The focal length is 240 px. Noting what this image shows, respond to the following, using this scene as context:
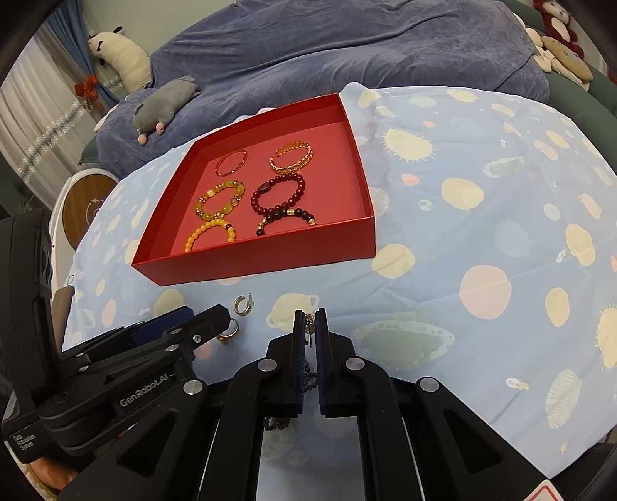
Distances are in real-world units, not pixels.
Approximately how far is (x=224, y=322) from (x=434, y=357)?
0.145 m

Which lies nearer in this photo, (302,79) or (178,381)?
(178,381)

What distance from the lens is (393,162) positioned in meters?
0.229

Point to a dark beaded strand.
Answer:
[308,376]

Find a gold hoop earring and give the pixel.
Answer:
(243, 305)

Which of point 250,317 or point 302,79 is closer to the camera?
point 250,317

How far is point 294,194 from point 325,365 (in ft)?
0.635

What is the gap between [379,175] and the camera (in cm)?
22.8

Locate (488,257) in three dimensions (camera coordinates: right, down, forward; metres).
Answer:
(0.145, -0.002, 0.155)

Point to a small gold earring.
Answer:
(309, 323)

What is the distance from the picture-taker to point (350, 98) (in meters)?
0.347

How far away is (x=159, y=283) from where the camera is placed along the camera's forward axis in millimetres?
233

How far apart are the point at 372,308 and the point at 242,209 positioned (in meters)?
0.182

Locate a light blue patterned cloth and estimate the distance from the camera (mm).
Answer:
[481,231], 167 mm

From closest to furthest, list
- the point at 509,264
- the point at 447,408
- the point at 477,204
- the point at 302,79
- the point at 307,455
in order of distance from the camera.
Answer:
the point at 447,408, the point at 307,455, the point at 509,264, the point at 477,204, the point at 302,79

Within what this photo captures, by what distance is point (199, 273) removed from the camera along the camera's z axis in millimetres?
209

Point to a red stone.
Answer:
(228, 332)

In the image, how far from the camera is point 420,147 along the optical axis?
0.237 metres

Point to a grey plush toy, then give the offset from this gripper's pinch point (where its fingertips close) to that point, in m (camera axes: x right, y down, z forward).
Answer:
[162, 103], offset (-0.696, -0.769, 0.656)

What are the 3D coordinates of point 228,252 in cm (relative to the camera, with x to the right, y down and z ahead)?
(-6.3, -0.5, 17.8)

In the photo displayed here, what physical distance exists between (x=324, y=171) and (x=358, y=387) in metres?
0.233

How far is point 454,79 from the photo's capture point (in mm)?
548

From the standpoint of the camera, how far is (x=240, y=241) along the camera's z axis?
16.8cm
